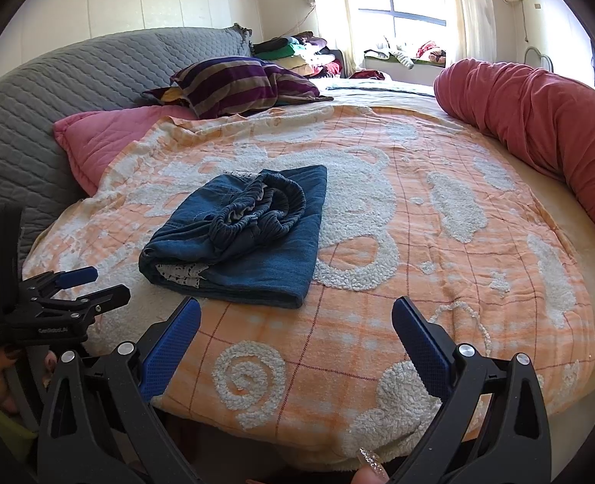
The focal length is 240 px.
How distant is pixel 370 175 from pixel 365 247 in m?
0.19

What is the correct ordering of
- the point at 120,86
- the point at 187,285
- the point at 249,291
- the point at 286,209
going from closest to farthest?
the point at 249,291
the point at 187,285
the point at 286,209
the point at 120,86

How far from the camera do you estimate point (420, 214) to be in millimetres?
290

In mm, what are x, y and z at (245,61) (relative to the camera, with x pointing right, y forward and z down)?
(-199, 698, -692)

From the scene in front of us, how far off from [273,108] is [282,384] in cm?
78.6

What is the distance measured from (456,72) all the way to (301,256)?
850 mm

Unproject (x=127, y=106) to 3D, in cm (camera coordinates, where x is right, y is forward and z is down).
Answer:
(-65.3, 62.3, -51.8)

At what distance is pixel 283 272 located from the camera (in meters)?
0.20

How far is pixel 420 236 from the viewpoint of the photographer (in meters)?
0.26

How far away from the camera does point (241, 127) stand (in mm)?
601

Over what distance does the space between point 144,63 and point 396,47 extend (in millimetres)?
2848

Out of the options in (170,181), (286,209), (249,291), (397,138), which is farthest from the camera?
(397,138)

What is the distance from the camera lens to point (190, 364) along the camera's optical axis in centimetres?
17.3

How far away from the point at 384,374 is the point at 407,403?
0.03 m

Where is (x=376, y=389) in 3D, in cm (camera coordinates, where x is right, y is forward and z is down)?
(5.8, 14.4, 10.9)

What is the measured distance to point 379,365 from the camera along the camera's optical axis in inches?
6.11

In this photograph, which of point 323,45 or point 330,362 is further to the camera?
point 323,45

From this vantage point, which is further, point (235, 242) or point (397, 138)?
point (397, 138)

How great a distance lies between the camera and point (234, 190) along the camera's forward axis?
29.8cm

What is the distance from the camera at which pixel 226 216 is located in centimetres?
22.0

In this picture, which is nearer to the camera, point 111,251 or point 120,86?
point 111,251

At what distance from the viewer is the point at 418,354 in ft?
0.26

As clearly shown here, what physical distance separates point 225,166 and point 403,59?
2.76 m
